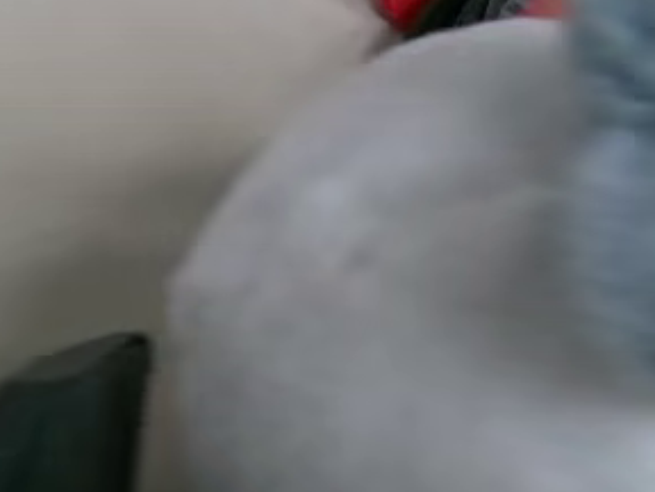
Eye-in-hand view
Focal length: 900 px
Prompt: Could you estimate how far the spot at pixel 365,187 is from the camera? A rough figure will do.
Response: 8 centimetres.

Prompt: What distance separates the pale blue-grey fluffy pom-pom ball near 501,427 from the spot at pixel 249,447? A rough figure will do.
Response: 2 centimetres.

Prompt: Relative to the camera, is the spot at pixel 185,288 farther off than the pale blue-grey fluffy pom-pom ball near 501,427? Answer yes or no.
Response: Yes.

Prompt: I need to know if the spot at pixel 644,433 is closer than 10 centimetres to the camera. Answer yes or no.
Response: Yes.

